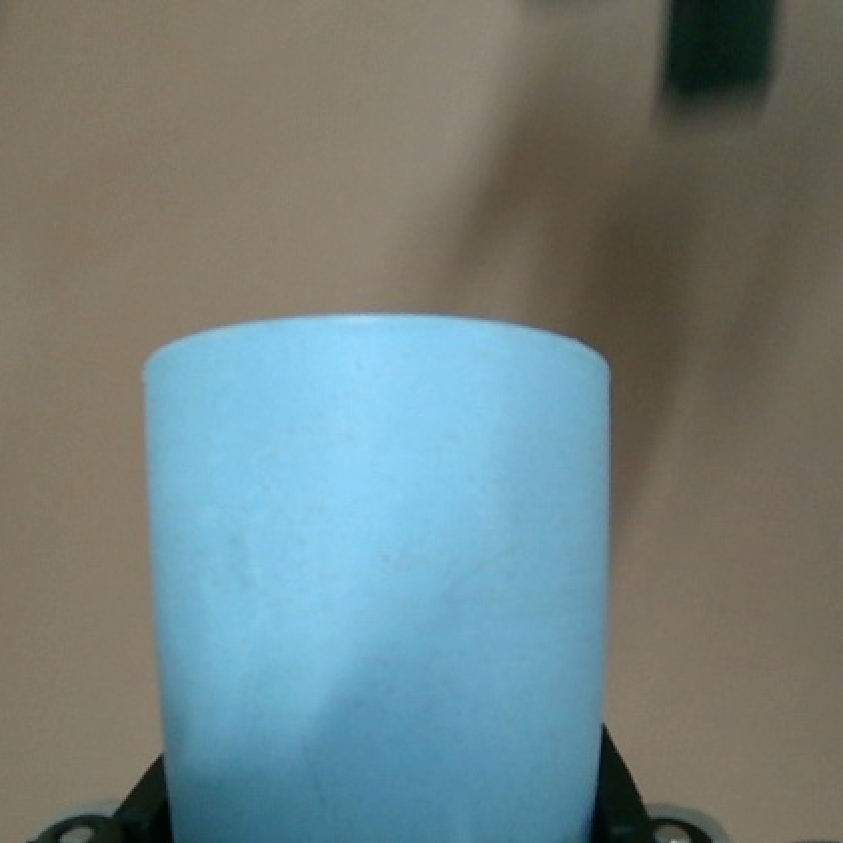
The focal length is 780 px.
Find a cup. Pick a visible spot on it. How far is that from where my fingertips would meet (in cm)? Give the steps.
Where the fingertips would meet: pixel (396, 782), depth ≈ 16.4 cm
Cup: pixel (379, 489), depth ≈ 9.7 cm
Forward = object depth - fingertip depth = 9.7 - 16.4 = -6.7 cm
Right of the fingertips ≈ 0.2 cm
Down from the fingertips ≈ -6.2 cm
Distance = √(forward² + right² + down²) = √((-6.7)² + 0.2² + (-6.2)²) = 9.1 cm
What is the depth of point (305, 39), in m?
0.469
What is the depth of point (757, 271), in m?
0.440
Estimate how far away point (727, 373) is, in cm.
44.0
